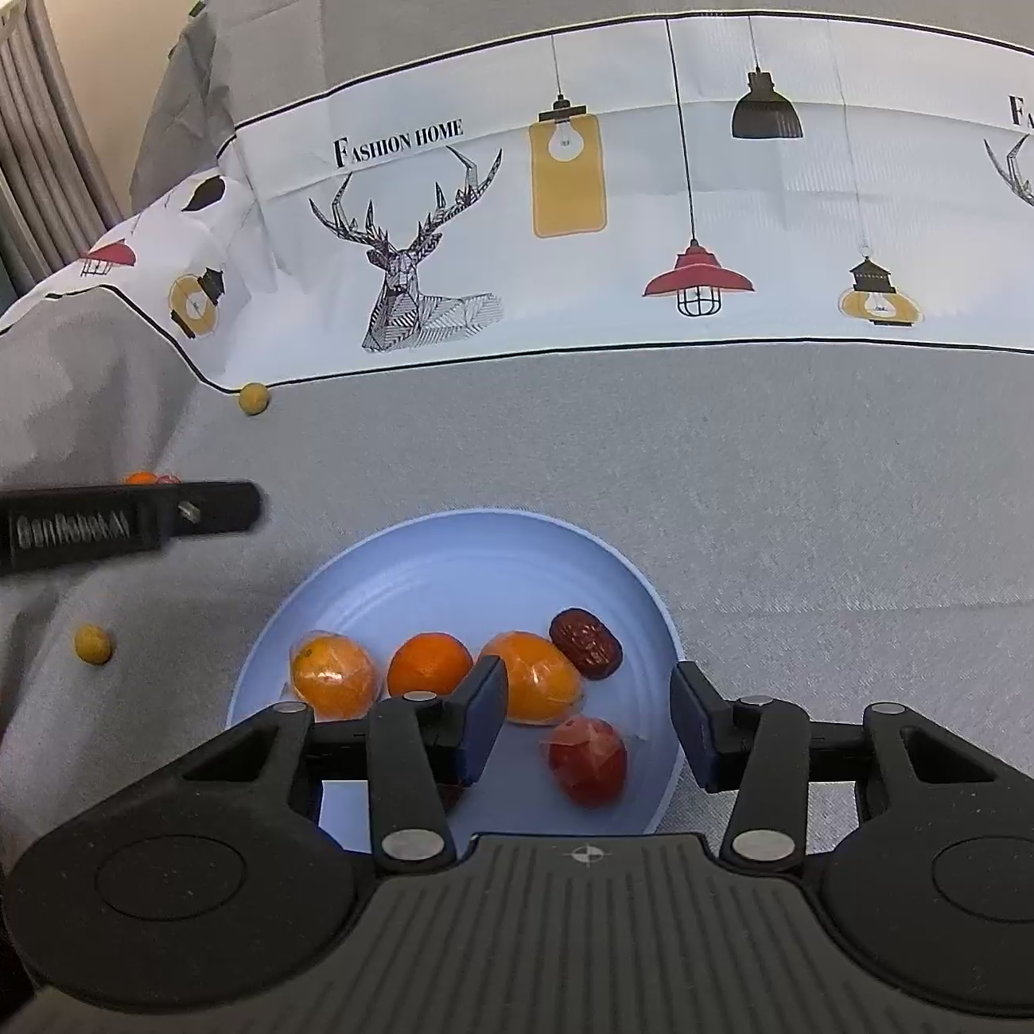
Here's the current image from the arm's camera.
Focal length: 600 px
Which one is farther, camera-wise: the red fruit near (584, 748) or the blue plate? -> The blue plate is the more distant one.
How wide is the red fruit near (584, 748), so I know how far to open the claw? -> Something like 2.7 cm.
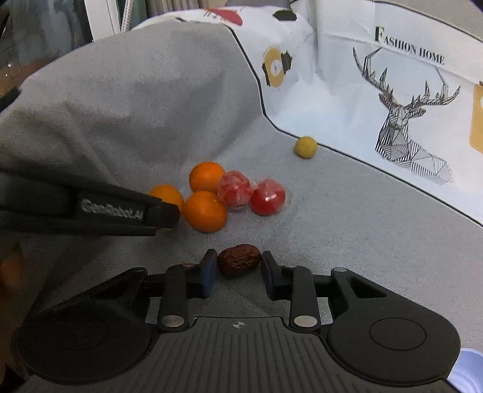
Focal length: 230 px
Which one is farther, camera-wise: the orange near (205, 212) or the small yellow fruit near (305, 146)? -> The small yellow fruit is the more distant one.
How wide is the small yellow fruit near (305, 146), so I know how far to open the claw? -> Something like 2.5 cm.
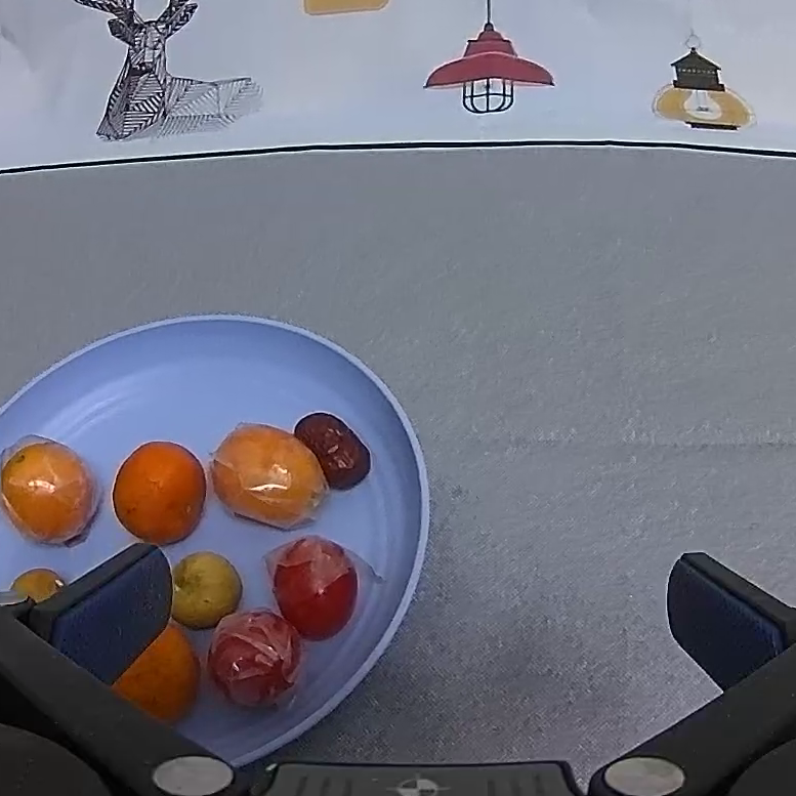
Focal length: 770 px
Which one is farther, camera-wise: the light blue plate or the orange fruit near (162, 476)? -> The light blue plate is the more distant one.
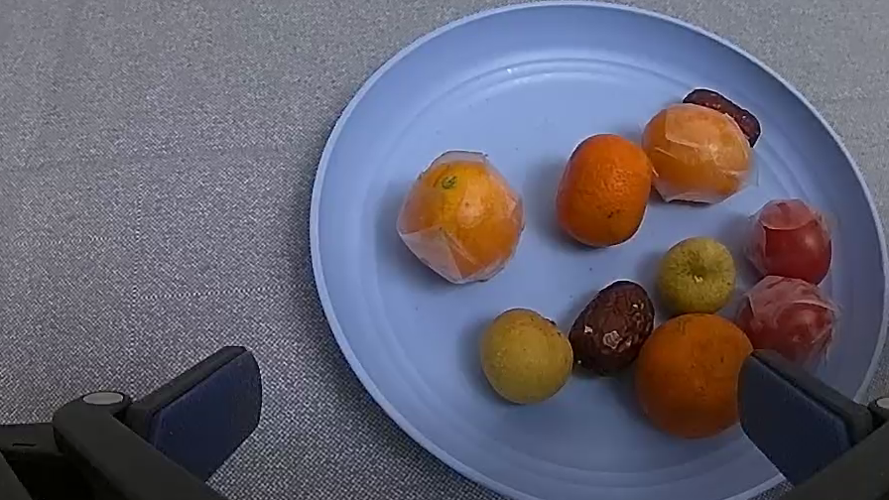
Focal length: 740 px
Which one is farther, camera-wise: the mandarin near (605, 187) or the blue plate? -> The blue plate is the more distant one.
